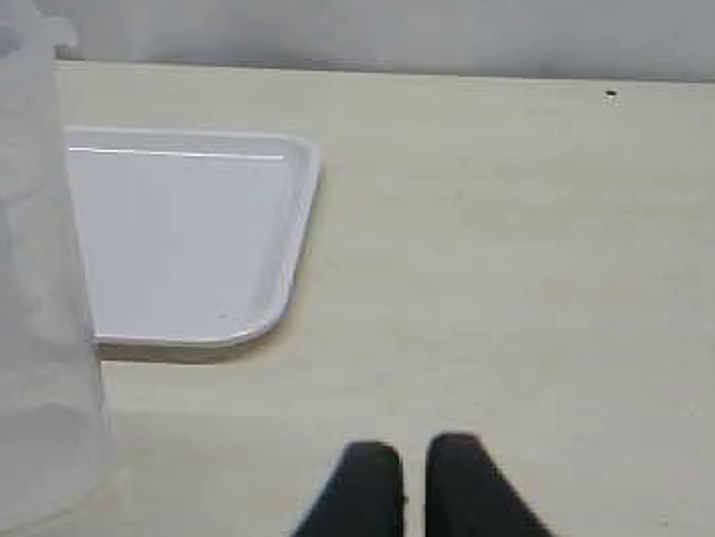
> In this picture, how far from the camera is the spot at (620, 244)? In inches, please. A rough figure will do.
20 in.
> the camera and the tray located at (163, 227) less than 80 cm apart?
Yep.
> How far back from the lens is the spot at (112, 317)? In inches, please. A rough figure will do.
18 in.
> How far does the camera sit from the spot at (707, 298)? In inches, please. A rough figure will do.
19 in.
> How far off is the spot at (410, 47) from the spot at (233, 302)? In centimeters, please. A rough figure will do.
30 cm.
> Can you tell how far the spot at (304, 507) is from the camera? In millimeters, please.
393 mm.
